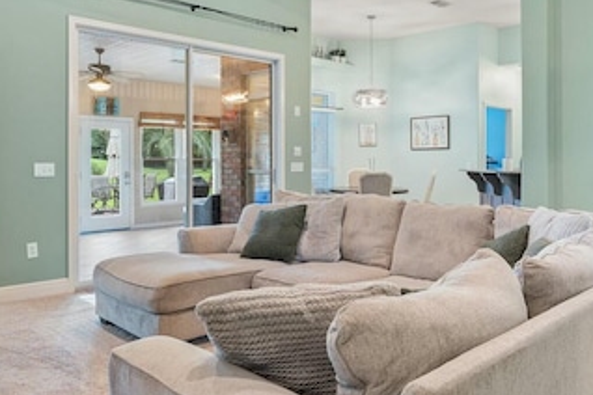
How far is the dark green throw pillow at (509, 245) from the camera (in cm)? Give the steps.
Opposite edges: (528, 225), (504, 260)
True size ~ 20.1 cm
Apparent size = sqrt((528 - 504)**2 + (260 - 225)**2) = 42 px
Focal length ~ 550 px
Distance = focal length * true size / apparent size = 550 * 20.1 / 42 = 263.2 cm
